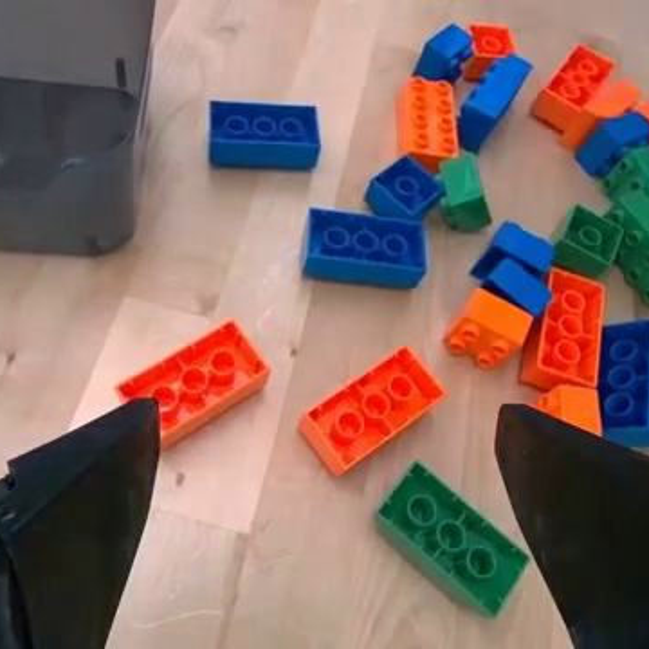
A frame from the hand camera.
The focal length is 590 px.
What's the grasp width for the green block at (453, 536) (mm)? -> Measured across, the green block at (453, 536) comes to 35 millimeters.
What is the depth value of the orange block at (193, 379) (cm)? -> The distance between the lens and the orange block at (193, 379) is 27.6 centimeters.
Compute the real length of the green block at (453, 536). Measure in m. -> Based on the photo, the length of the green block at (453, 536) is estimated at 0.065 meters.
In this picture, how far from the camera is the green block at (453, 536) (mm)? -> The distance between the lens and the green block at (453, 536) is 261 millimeters.
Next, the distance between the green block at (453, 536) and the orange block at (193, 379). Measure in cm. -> The Euclidean distance from the green block at (453, 536) to the orange block at (193, 379) measures 13.8 centimeters.
